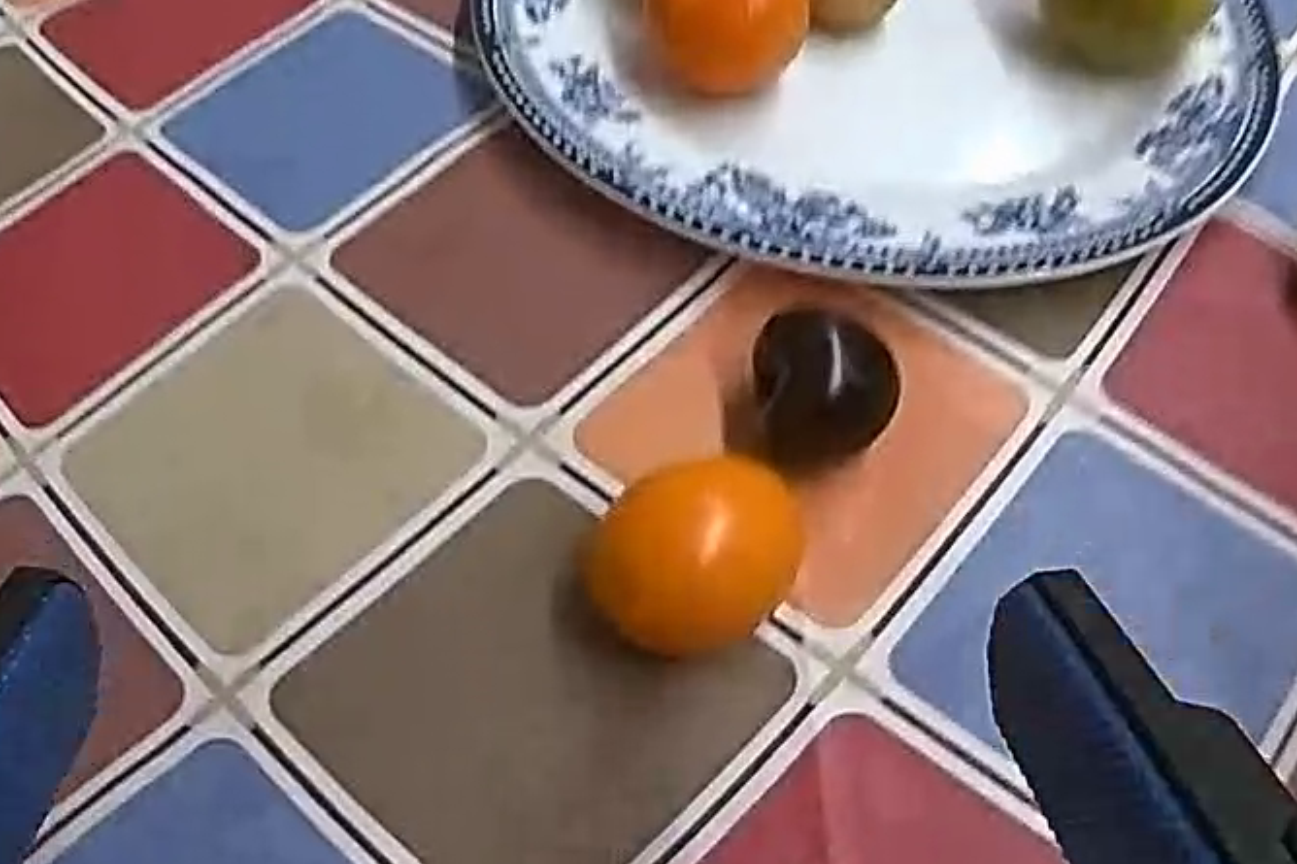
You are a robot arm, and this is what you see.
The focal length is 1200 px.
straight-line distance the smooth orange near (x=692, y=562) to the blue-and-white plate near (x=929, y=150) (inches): 5.2
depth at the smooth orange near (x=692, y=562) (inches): 7.2
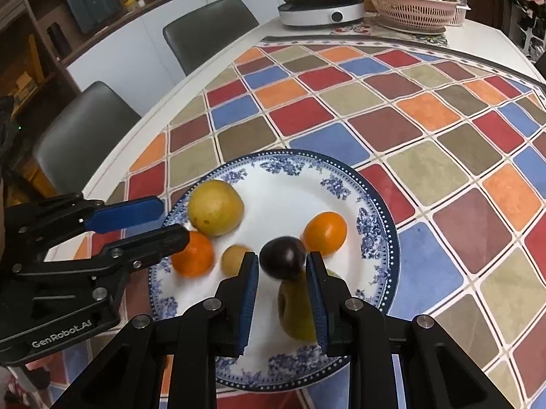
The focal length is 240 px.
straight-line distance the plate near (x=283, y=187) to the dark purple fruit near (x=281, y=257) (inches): 4.7
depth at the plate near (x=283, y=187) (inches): 8.9
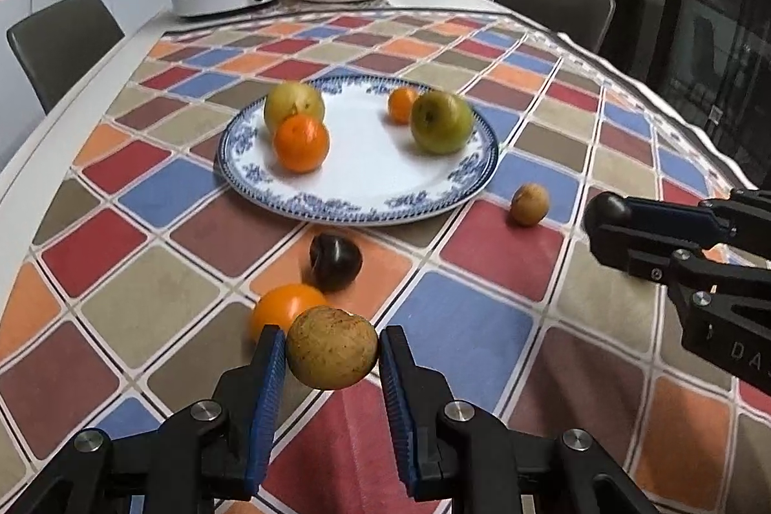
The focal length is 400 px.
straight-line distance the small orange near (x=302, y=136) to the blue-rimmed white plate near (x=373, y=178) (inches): 2.2
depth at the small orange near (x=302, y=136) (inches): 10.3
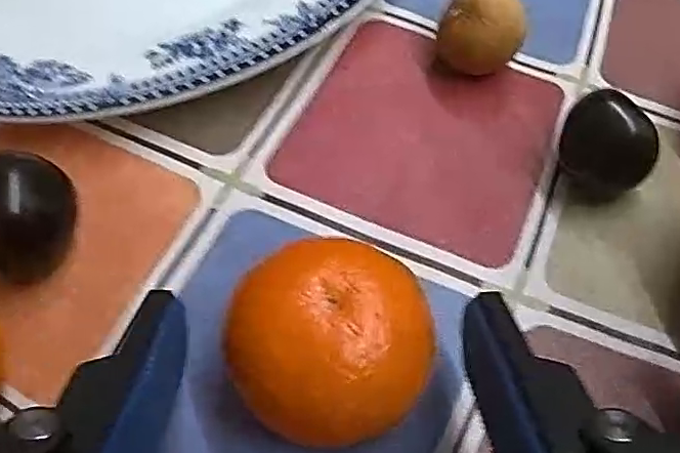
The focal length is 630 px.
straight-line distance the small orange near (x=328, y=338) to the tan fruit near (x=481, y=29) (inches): 4.0
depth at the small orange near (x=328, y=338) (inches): 4.0
